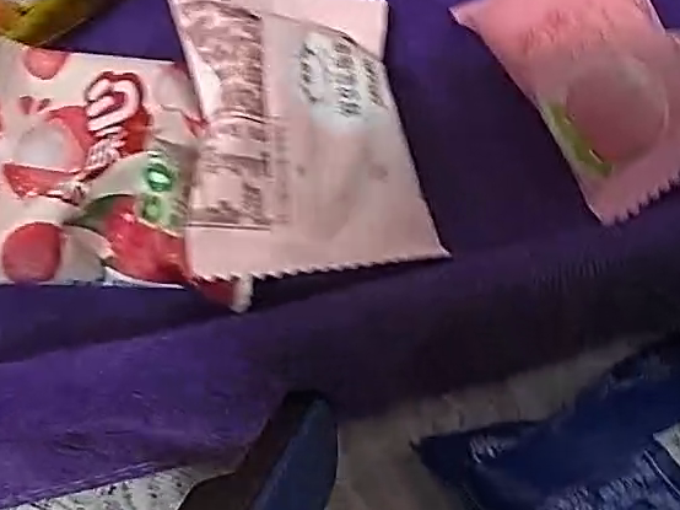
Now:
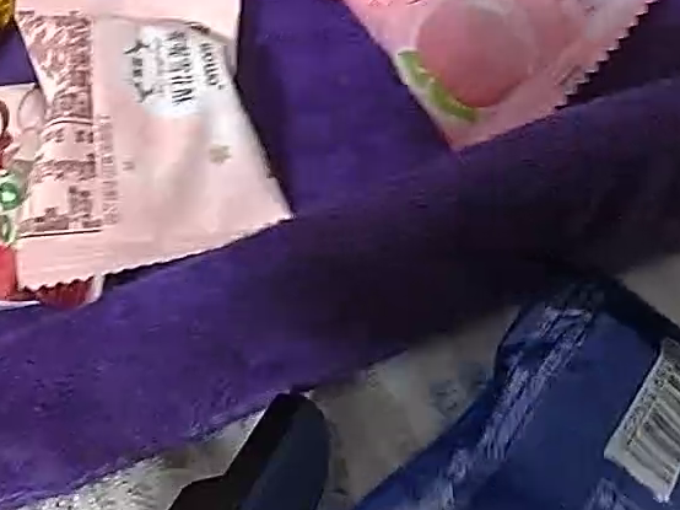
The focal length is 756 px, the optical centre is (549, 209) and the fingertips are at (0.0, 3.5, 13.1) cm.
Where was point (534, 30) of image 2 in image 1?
[669, 103]
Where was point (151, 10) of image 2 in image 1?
[300, 13]
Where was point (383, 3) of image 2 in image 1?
[533, 53]
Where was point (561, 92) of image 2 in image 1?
out of view
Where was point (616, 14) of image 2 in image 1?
out of view
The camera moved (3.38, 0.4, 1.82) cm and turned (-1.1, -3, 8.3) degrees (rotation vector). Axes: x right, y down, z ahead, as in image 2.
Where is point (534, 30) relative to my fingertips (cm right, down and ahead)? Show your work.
In image 1: (669, 103)
Lens distortion: small
Without the rotation = (669, 103) rotated by (1.1, 3, -8.3) degrees = (692, 68)
Shift in x = 692 − 534 = 158 px
Pixels from centre = 692 − 549 = 143 px
Depth = (focal length × move right − pixels from centre × move ahead) ÷ shift = (756 × 3.38 − 143 × 1.82) ÷ 158 = (2555.28 − 260.26) ÷ 158 = 2295.02 ÷ 158 = 14.5 cm
Right of the camera = (x − centre x) × depth ÷ focal length = (534 − 549) × 14.5 ÷ 756 = -0.3 cm
Down from the camera = (y − centre y) × depth ÷ focal length = (30 − 209) × 14.5 ÷ 756 = -3.4 cm
From the fingertips = (right, down, depth) − fingertips = (-0.3, -3.4, 14.5) − (0.0, 3.5, 13.1) = (-0.3, -6.9, 1.4) cm
Would closing now pinch that exact spot? no
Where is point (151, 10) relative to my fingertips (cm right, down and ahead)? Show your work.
In image 1: (300, 13)
Lens distortion: too large to triangulate
Estimated depth ≈ 14.4 cm
Right of the camera ≈ -8.7 cm
Down from the camera ≈ -4.3 cm
From the fingertips = (right, down, depth) − fingertips = (-8.7, -4.3, 14.4) − (0.0, 3.5, 13.1) = (-8.7, -7.8, 1.3) cm
Would closing now pinch that exact spot? no
